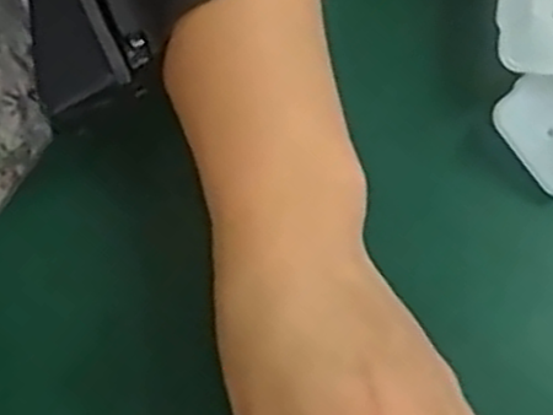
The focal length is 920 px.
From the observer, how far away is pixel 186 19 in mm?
296

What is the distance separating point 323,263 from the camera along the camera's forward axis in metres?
0.279

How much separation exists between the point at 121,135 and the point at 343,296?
106mm

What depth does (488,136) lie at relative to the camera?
34.9 centimetres

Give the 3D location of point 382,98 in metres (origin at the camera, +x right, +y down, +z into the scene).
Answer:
(0.041, -0.042, 0.354)

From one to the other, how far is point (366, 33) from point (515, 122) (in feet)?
0.230

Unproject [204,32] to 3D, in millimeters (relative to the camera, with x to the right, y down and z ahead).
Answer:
(-22, -56, 293)

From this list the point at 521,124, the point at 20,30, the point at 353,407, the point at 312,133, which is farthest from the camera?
the point at 20,30

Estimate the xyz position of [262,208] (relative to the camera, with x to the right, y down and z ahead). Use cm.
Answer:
(-0.4, 0.0, 27.9)

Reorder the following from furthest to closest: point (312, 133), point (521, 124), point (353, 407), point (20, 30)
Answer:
1. point (20, 30)
2. point (521, 124)
3. point (312, 133)
4. point (353, 407)

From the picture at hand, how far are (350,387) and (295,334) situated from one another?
0.071ft

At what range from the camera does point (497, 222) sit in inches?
13.32

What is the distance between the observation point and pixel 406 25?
1.196 feet

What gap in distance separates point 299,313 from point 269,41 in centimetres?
8.8

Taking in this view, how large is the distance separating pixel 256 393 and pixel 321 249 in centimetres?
4.6

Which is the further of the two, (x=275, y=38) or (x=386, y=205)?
(x=386, y=205)

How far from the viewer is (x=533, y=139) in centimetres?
33.7

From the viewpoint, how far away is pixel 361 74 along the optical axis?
356 mm

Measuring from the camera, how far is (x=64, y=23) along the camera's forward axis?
0.317m

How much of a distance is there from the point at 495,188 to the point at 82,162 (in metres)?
0.153

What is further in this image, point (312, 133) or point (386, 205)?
point (386, 205)

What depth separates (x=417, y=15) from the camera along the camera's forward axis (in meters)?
0.365
